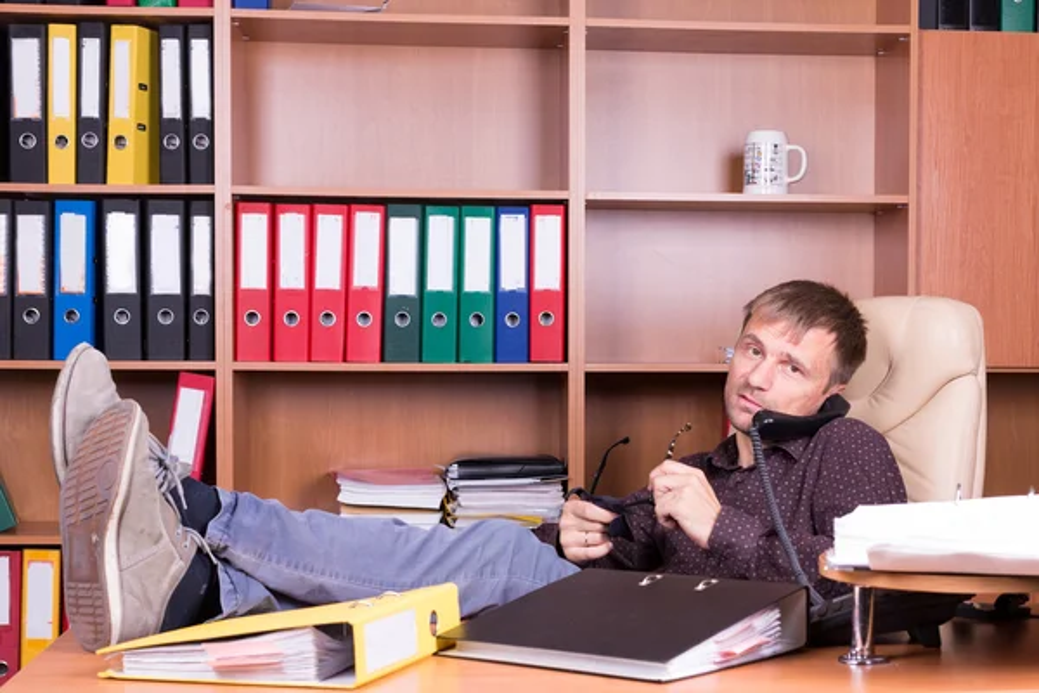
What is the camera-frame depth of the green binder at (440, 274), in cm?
281.4
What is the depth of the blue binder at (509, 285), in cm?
282.0
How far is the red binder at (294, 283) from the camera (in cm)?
279.7
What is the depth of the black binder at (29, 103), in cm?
275.2
